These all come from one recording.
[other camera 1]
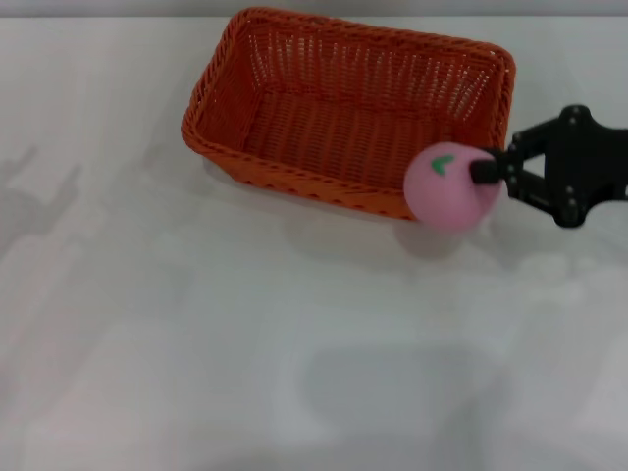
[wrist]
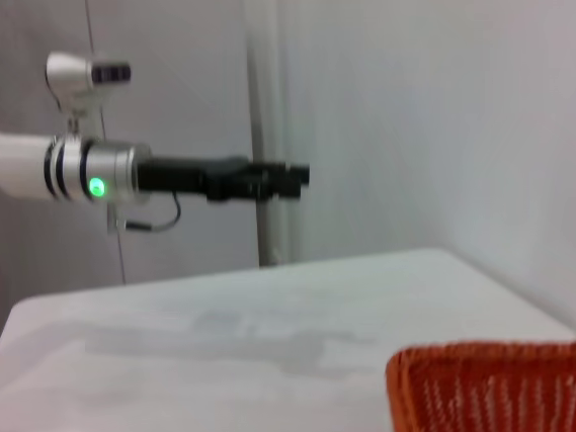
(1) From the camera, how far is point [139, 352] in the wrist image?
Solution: Around 0.69 m
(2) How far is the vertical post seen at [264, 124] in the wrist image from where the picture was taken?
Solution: Around 1.72 m
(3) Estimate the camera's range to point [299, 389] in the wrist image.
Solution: Around 0.60 m
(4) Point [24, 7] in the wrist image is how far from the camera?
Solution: Around 1.39 m
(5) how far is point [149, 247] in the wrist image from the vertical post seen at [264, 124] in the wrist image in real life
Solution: Around 0.47 m
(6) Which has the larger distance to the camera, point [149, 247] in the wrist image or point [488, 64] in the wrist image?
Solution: Point [149, 247] in the wrist image
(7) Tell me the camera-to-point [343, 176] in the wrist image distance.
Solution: Around 1.25 m
